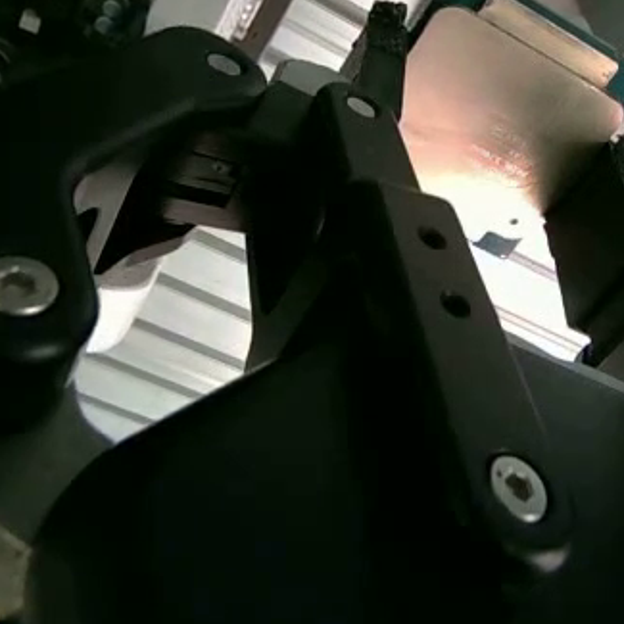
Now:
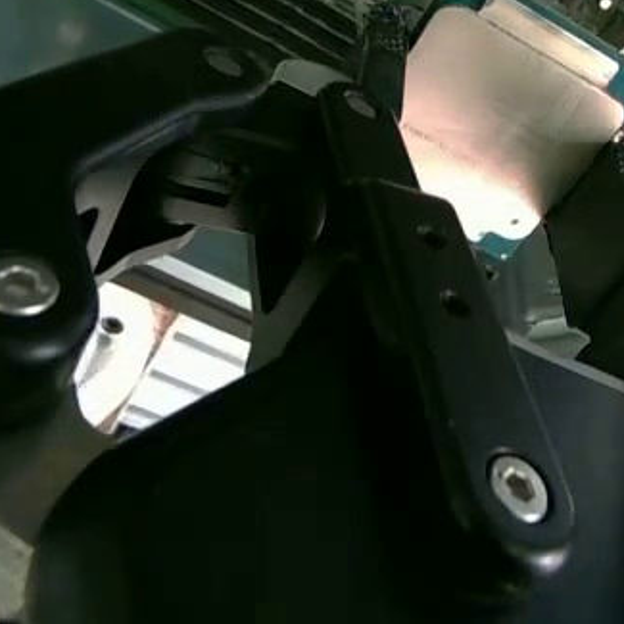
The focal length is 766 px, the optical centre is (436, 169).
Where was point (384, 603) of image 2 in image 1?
on the gripper
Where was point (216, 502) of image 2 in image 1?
on the gripper
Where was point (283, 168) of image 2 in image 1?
on the gripper
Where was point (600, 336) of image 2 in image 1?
on the gripper
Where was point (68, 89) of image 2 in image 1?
on the gripper
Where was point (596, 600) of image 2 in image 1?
on the gripper
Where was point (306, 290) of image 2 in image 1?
on the gripper
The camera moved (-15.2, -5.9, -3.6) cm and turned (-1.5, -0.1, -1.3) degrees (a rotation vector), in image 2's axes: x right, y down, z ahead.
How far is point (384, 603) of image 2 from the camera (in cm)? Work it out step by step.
Same point in image 1: it moves with the camera, so can't triangulate
Depth by eye ≈ 5.8 cm
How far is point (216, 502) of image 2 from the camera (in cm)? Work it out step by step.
Same point in image 1: it moves with the camera, so can't triangulate
Depth by eye ≈ 5.8 cm
